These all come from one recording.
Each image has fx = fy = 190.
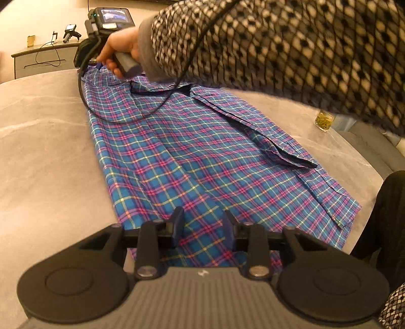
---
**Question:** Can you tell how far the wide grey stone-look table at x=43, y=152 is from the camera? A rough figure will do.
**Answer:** about 17 cm

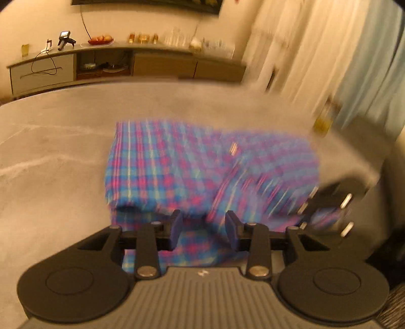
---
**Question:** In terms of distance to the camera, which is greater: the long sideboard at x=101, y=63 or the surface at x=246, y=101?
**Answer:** the long sideboard at x=101, y=63

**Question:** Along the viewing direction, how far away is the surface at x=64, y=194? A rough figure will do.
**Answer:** about 20 cm

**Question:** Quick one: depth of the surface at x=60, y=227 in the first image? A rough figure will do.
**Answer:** about 13 cm

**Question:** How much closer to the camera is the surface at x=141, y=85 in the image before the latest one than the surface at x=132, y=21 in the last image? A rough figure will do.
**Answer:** 90 cm

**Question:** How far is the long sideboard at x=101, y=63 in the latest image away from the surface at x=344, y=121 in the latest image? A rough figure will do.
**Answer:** about 237 cm

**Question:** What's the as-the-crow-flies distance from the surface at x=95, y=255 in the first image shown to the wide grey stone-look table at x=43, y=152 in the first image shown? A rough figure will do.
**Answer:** about 20 cm

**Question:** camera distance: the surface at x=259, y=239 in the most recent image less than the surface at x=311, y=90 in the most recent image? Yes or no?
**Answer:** yes

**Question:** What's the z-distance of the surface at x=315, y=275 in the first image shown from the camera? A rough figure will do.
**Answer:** about 5 cm

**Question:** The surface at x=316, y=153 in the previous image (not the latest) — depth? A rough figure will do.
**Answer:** about 41 cm

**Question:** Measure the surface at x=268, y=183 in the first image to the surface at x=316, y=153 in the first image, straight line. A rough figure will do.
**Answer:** about 24 cm

